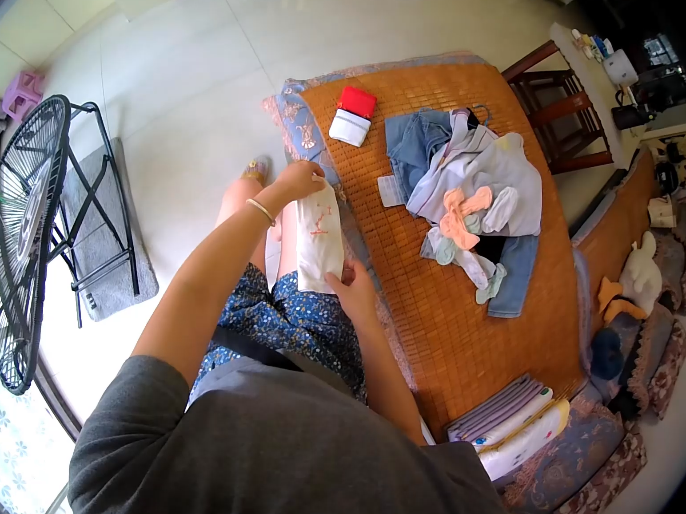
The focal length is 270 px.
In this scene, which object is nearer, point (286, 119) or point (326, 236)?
point (326, 236)

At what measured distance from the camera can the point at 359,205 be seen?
65.6 cm

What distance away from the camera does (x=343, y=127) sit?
59.7cm

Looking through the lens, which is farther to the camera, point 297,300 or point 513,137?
point 513,137

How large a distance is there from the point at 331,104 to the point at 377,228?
1.107 ft

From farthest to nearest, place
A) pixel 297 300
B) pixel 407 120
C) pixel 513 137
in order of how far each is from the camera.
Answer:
pixel 513 137 → pixel 407 120 → pixel 297 300

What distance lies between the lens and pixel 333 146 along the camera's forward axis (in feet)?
2.06

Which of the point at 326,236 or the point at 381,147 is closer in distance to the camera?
the point at 326,236

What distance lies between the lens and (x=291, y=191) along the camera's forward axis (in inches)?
17.20

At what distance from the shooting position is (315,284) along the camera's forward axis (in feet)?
1.62

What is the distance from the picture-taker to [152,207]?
3.173 ft

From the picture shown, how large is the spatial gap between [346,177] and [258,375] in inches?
19.00

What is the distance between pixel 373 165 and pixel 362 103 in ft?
0.54

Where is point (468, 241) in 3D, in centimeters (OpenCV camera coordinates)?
(28.8, -3.5, 57.9)

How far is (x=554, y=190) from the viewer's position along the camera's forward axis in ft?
2.85

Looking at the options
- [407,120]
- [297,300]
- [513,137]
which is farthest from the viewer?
[513,137]

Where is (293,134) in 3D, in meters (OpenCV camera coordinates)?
(-0.124, -0.313, 0.644)

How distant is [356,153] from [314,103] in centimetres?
17.4

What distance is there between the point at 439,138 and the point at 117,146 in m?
1.32

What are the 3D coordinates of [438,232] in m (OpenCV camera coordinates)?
(0.238, -0.061, 0.655)

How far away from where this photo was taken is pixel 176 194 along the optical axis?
1.03m

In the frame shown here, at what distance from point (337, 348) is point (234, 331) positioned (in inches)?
7.62

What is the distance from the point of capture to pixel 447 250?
2.067ft
